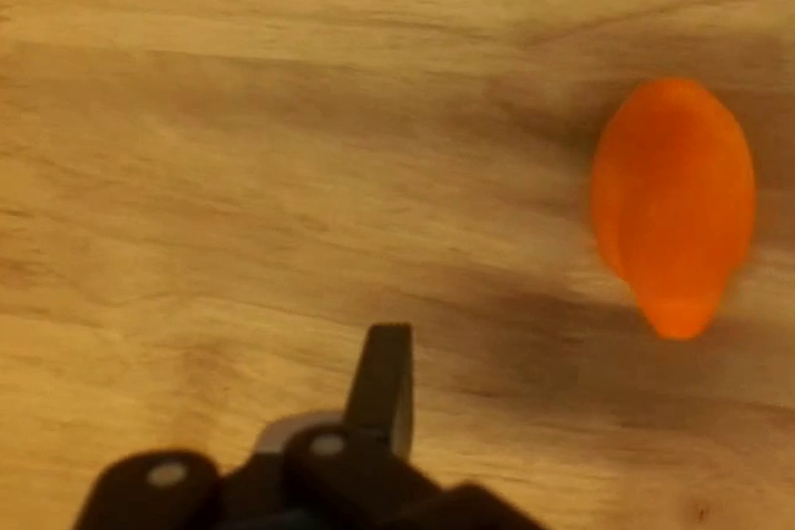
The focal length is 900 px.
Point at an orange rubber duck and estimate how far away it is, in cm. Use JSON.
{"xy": [675, 197], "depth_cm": 17.8}
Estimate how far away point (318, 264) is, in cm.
23.4
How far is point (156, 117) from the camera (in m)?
0.23
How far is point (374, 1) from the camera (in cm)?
21.6
